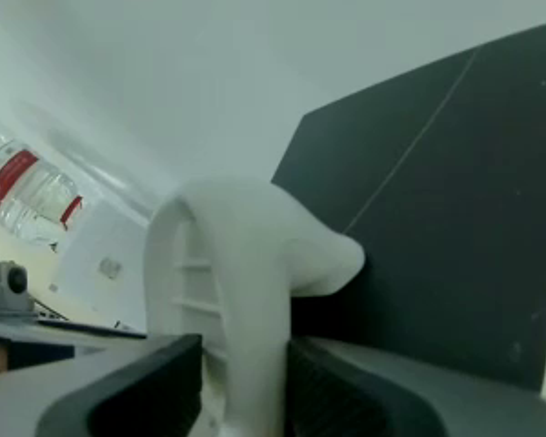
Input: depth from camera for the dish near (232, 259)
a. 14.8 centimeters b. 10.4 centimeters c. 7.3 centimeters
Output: b
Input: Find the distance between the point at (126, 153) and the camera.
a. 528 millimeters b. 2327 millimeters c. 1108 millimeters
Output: a
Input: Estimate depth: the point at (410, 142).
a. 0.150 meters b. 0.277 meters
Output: a
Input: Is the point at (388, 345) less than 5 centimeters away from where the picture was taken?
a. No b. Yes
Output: a
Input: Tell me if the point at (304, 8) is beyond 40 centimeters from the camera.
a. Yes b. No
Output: b
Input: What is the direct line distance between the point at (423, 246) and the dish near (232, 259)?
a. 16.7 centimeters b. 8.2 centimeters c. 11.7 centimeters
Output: b
